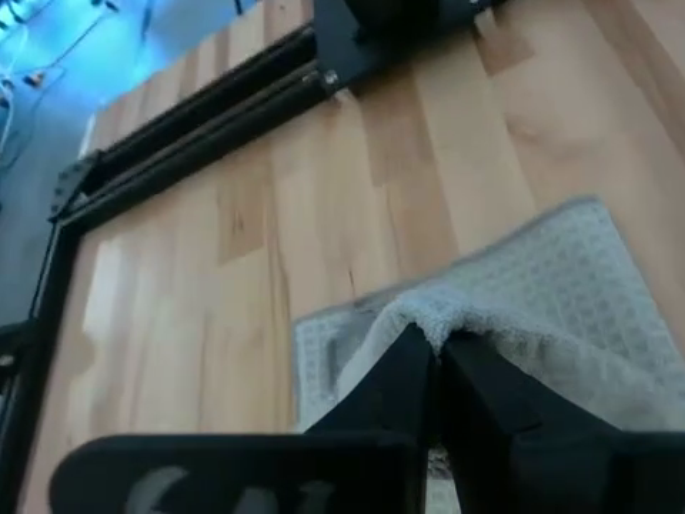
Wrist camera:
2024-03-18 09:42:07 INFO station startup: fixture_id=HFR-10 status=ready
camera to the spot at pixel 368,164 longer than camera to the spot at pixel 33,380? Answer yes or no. No
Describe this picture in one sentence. A black robot gripper is at a pale, textured cloth lying on a wooden tabletop, with black metal framing along the table's edge.
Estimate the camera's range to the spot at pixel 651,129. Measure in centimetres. 21.0
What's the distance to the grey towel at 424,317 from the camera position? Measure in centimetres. 9.7
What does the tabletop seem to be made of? Light brown wood
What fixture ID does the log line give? HFR-10
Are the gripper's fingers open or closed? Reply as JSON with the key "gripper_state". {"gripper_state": "closed"}
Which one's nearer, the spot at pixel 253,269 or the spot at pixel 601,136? spot at pixel 601,136
